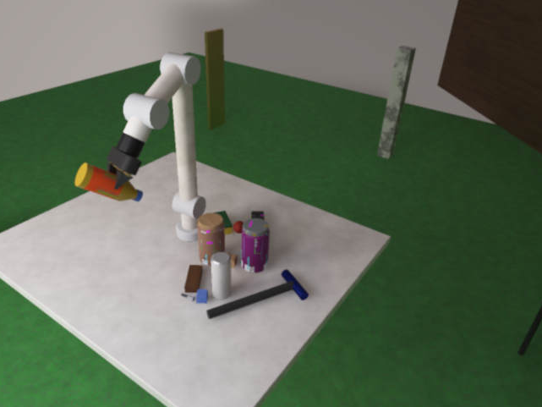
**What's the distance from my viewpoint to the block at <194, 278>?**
approximately 1.26 meters

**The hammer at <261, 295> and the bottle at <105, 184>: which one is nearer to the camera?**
the bottle

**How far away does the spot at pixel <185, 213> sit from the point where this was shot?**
approximately 1.40 meters

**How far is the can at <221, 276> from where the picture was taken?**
approximately 1.17 meters

